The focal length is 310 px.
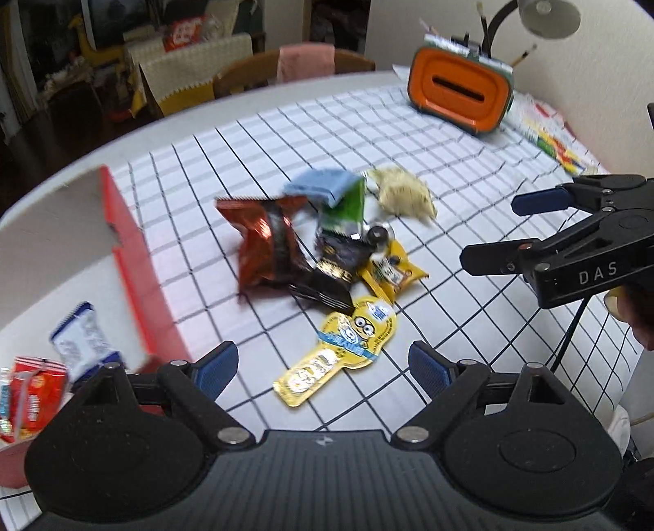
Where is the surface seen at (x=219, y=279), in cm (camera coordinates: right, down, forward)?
(-9.8, 0.6, 27.7)

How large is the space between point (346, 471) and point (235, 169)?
38.3 centimetres

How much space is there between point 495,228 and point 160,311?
0.376 m

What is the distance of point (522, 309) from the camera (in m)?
0.276

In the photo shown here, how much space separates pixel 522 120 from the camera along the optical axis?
52.9 cm

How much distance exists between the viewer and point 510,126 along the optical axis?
1.769ft

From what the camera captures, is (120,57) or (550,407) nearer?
(550,407)

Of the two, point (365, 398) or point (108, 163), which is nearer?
point (365, 398)

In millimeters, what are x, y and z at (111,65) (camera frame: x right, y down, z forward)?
(-2828, -2772, 2613)

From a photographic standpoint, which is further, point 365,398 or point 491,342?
point 491,342

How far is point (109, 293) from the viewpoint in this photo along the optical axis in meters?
0.256

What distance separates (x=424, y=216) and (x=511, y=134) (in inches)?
15.79

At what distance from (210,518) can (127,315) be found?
269 millimetres

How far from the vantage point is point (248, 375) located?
0.229 m

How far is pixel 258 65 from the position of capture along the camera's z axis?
0.616 m

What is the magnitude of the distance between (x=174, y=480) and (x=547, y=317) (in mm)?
359

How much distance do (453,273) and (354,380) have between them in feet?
0.502

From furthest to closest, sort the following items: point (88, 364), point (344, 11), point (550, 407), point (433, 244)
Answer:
point (344, 11), point (433, 244), point (88, 364), point (550, 407)

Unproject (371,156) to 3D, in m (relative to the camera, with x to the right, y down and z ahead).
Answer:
(0.066, -0.162, 0.401)

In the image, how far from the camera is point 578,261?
0.096 m

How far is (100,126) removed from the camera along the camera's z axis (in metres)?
1.826

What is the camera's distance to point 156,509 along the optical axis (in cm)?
3.4

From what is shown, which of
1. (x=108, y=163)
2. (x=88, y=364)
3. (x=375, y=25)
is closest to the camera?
(x=88, y=364)
